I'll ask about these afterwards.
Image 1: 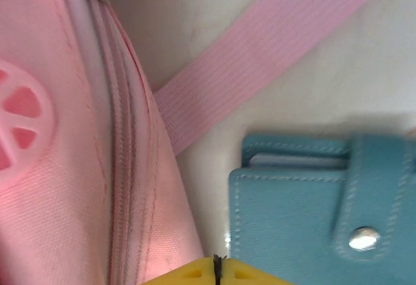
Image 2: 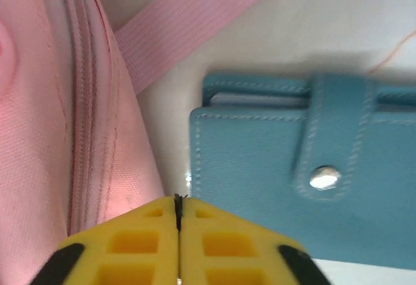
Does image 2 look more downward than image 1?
yes

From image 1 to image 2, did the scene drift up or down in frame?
up

